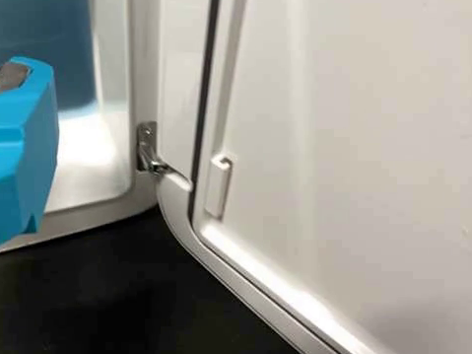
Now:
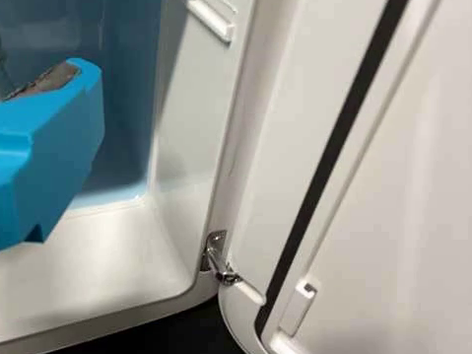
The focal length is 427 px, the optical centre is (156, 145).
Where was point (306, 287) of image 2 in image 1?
[222, 160]
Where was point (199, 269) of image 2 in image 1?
[136, 168]
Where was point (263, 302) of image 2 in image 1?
[190, 187]
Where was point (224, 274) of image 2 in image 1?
[154, 165]
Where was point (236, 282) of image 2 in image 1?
[167, 173]
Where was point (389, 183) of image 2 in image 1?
[272, 18]
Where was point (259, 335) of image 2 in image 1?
[191, 224]
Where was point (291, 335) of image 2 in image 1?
[218, 218]
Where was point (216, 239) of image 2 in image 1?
[147, 133]
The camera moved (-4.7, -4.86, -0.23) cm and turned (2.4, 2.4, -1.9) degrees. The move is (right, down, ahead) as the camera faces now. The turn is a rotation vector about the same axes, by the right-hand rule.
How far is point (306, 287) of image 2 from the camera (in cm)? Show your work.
Match in image 1: (222, 160)
Lens distortion: small
Corrected for the turn = (222, 160) rotated by (-2.4, -2.4, 1.9) degrees = (203, 180)
Parallax in y = 180 − 287 = -107 px
Pixels from centre = 180 − 145 = 35 px
Depth = (focal length × move down − pixels from centre × move ahead) ÷ parallax = (427 × (-4.86) − 35 × (-0.23)) ÷ (-107) = (-2075.22 − (-8.05)) ÷ (-107) = -2067.17 ÷ (-107) = 19.3 cm
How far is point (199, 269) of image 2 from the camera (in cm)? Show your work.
Match in image 1: (136, 168)
Lens distortion: small
Corrected for the turn = (136, 168) rotated by (-2.4, -2.4, 1.9) degrees = (117, 185)
Parallax in y = 185 − 269 = -84 px
Pixels from centre = 185 − 145 = 40 px
Depth = (focal length × move down − pixels from centre × move ahead) ÷ parallax = (427 × (-4.86) − 40 × (-0.23)) ÷ (-84) = (-2075.22 − (-9.2)) ÷ (-84) = -2066.02 ÷ (-84) = 24.6 cm
